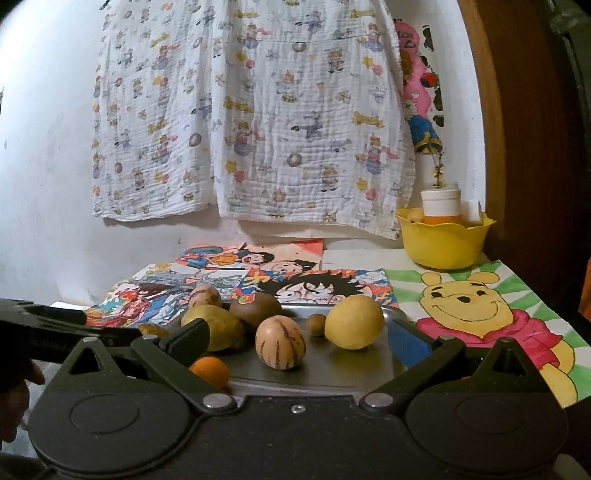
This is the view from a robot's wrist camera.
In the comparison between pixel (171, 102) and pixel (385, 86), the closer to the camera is pixel (385, 86).
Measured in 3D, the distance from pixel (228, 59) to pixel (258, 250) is 494 mm.
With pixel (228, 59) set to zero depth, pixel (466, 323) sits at -224 mm.
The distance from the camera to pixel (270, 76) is 559 mm.
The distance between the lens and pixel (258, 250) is 689 mm.
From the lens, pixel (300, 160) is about 609 mm away.
